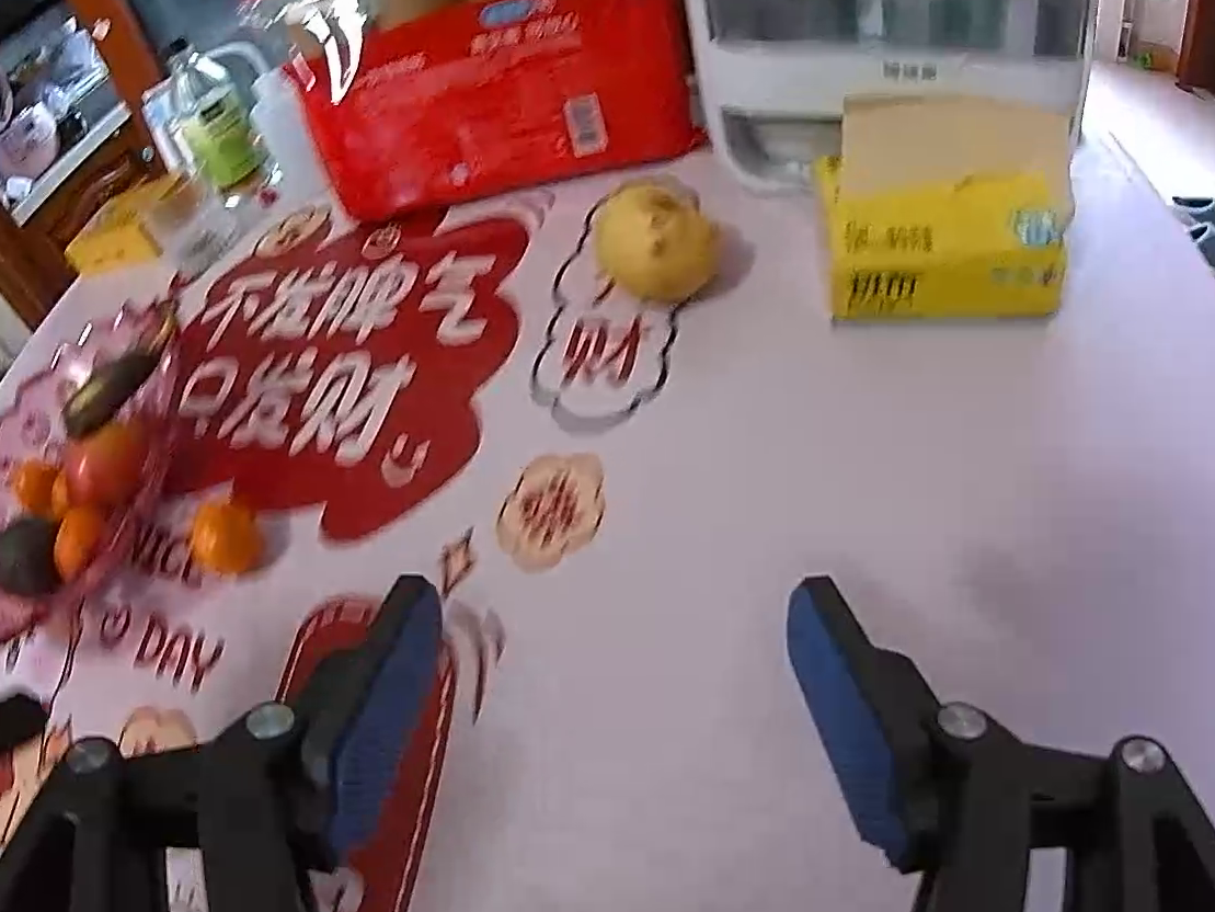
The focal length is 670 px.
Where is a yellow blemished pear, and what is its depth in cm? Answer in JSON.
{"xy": [656, 248], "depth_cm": 33.6}
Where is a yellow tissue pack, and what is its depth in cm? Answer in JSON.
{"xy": [949, 198], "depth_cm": 30.1}
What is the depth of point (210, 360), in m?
0.448
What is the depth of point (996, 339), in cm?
31.8
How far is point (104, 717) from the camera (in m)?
0.271
